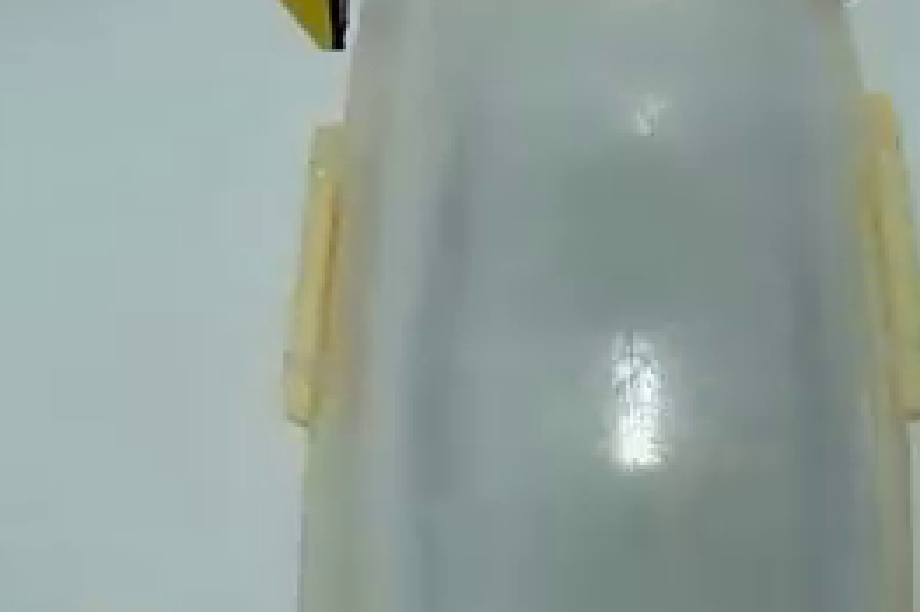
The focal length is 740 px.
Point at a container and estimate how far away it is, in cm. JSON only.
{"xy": [606, 540], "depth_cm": 18.5}
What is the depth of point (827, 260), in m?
0.197
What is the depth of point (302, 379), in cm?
20.8
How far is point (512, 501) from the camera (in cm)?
19.2
